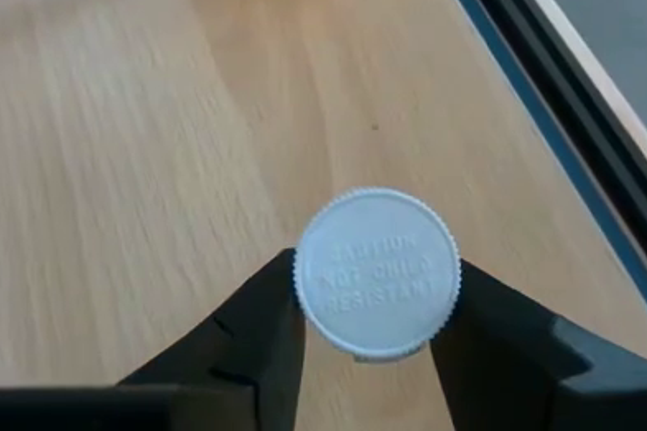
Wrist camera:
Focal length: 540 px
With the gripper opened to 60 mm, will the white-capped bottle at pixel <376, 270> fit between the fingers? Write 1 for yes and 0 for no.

1

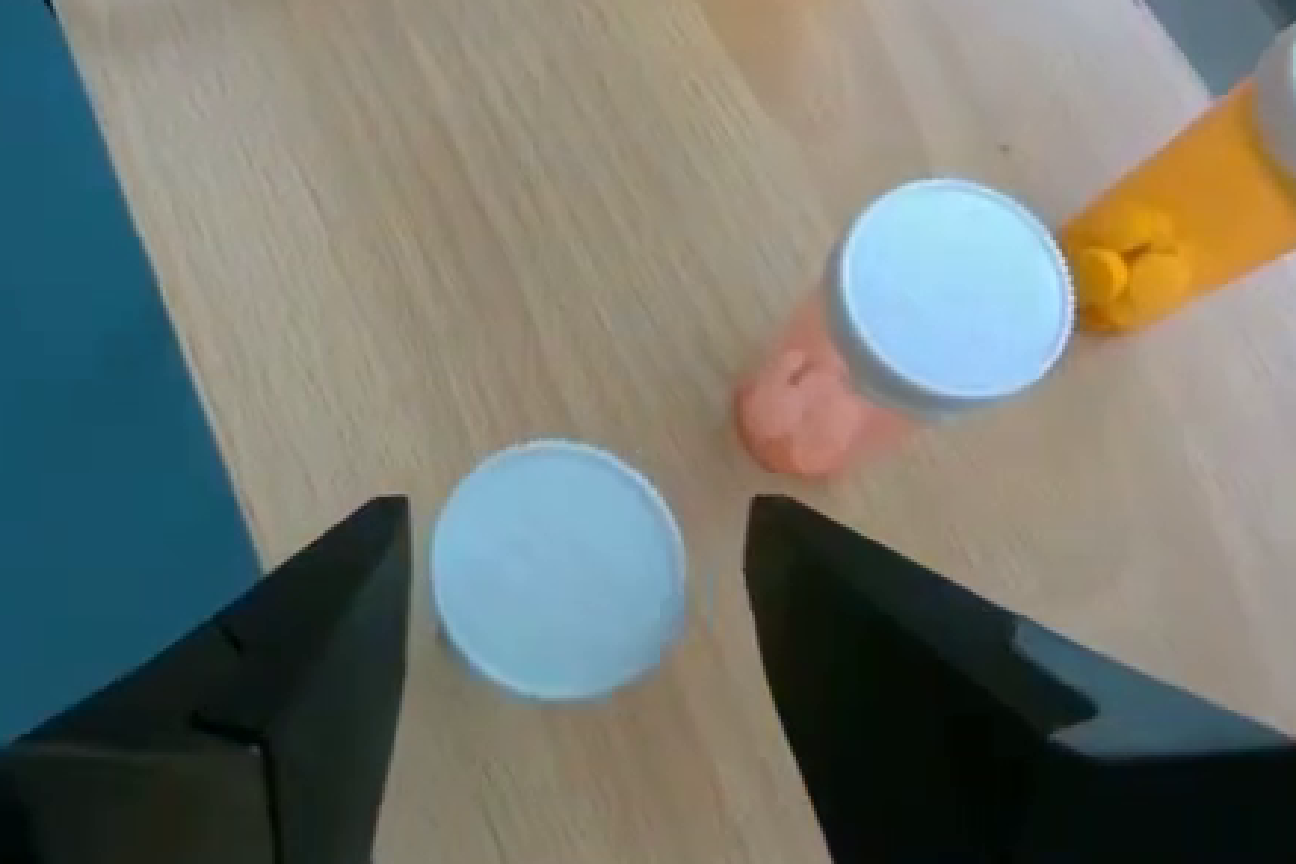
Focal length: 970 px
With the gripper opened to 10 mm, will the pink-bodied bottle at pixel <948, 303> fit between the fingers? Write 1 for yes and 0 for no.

0

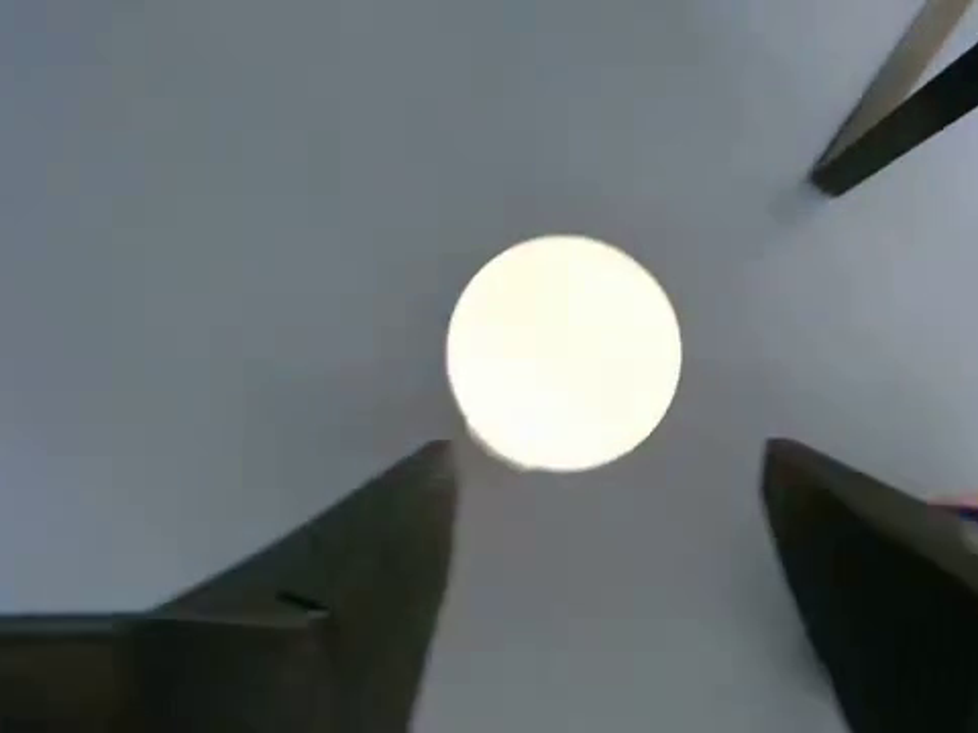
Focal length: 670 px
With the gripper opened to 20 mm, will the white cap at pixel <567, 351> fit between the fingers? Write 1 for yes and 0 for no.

0

